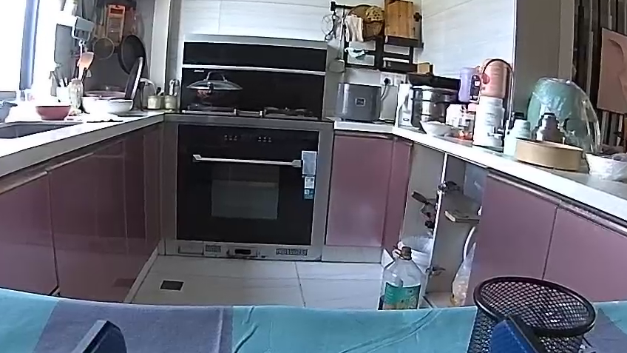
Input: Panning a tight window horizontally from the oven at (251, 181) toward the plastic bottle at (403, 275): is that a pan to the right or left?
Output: Right
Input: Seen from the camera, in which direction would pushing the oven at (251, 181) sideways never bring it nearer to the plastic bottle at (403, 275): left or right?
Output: Left
